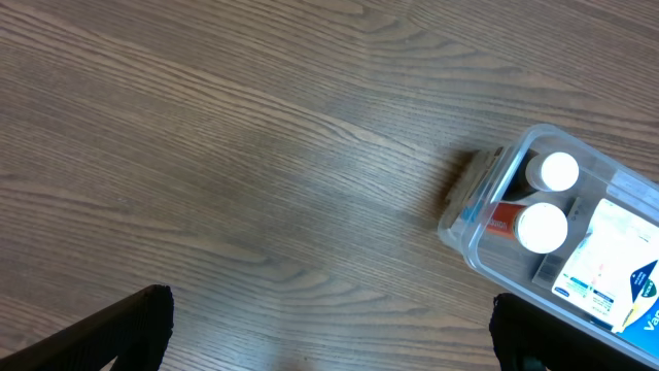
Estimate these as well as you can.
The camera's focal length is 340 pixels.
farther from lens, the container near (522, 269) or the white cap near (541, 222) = The container
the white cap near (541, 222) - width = 0.034 m
